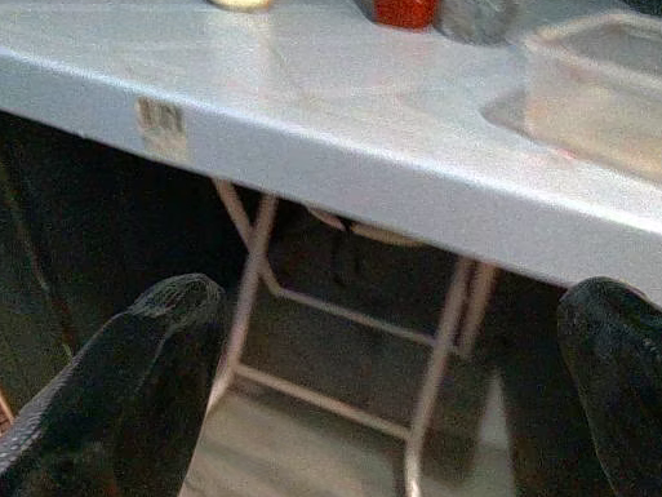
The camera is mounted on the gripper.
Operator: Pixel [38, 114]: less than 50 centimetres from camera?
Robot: yes
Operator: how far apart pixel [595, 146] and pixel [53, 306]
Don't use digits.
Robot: seventy-four centimetres
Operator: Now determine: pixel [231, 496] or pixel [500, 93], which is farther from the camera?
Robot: pixel [231, 496]
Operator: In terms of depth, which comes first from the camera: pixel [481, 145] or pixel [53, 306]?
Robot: pixel [481, 145]
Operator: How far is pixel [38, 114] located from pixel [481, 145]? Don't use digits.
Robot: twenty-nine centimetres
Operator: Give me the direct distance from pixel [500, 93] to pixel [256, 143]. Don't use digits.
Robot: sixteen centimetres
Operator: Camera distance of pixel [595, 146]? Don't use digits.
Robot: twenty-six centimetres
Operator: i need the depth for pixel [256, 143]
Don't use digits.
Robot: twenty-nine centimetres
